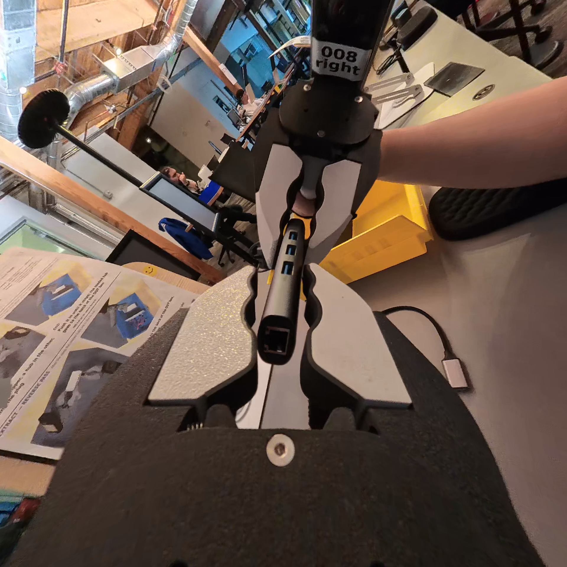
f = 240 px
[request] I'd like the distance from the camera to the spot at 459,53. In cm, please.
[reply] Somewhere near 67.0 cm.
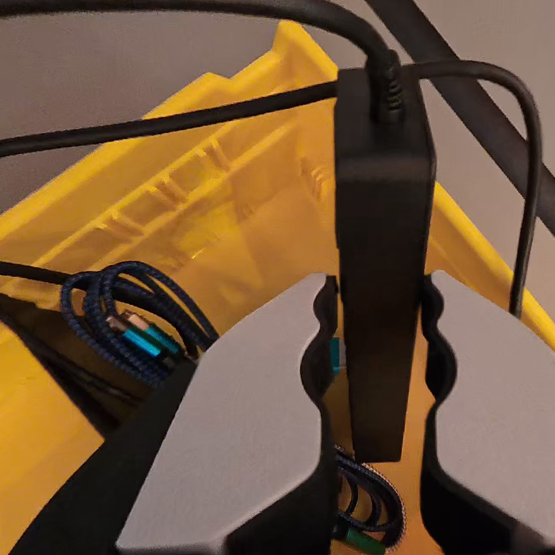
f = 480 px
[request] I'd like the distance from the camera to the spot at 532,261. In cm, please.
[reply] Somewhere near 25.2 cm.
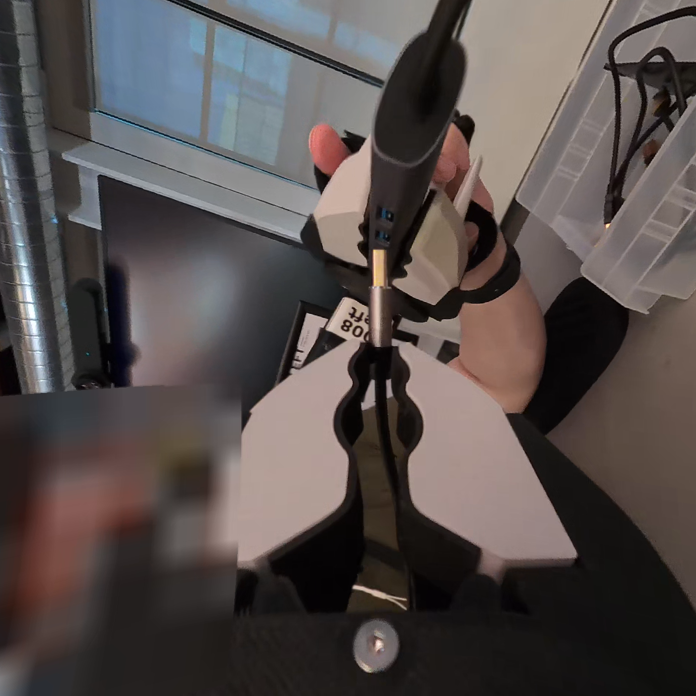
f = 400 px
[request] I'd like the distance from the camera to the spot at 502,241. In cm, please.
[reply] Somewhere near 27.7 cm.
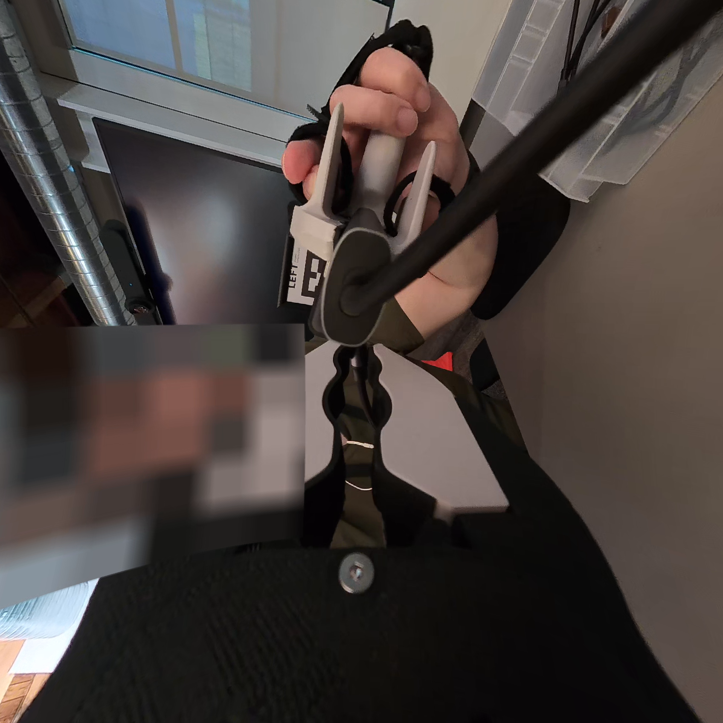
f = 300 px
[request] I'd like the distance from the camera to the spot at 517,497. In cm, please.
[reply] Somewhere near 6.6 cm.
